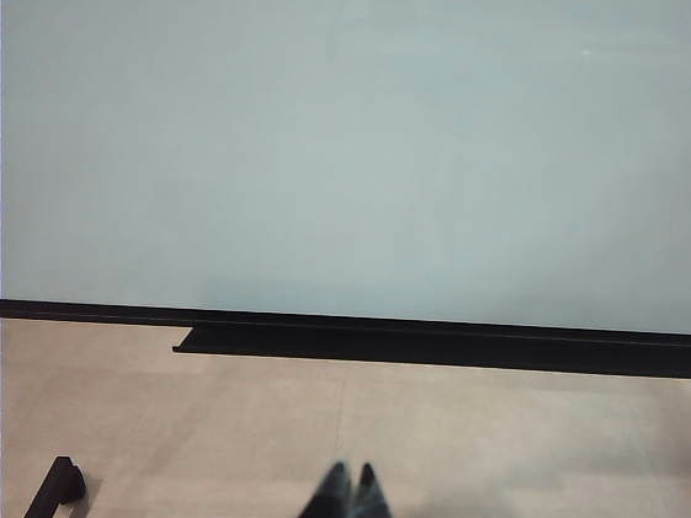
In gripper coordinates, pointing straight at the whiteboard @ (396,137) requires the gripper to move down.
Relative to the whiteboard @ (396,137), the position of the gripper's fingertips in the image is lower.
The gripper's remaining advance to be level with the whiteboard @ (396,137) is 0.433 m.
